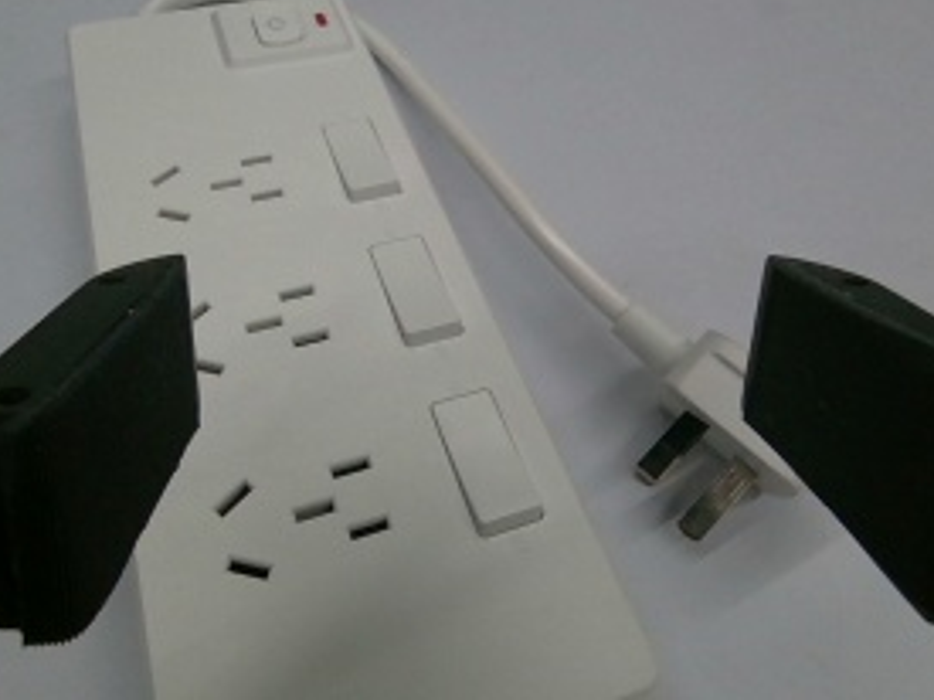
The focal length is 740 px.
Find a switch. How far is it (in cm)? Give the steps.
Location: (500, 497)
Edge pixels: (462, 397), (515, 529)
Size in pixels = sqrt((515 - 462)^2 + (529 - 397)^2) = 142 px
Actual size: about 2.9 cm
Distance = focal length * actual size / size in pixels = 740 * 2.9 / 142 = 15.1 cm
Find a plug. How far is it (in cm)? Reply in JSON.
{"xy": [701, 365], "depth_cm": 15.7}
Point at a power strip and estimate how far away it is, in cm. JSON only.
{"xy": [371, 555], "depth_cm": 13.7}
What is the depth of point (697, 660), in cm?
15.4
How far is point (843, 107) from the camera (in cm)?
26.3
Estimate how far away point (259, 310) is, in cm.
16.6
